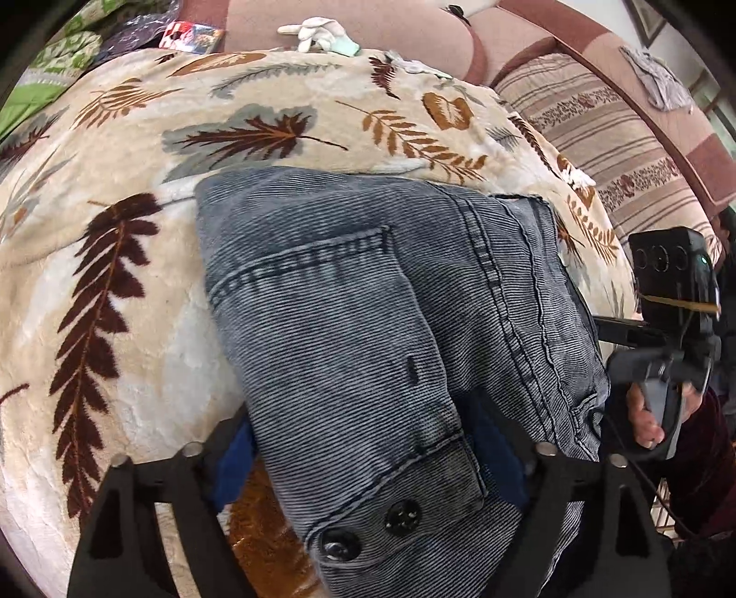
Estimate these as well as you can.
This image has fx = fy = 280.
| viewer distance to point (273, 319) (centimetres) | 9.0 |
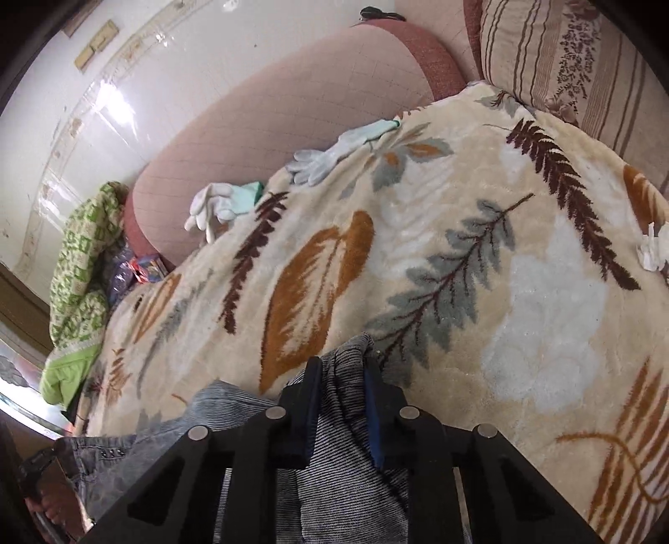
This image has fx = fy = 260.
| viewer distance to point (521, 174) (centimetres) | 17.7 |
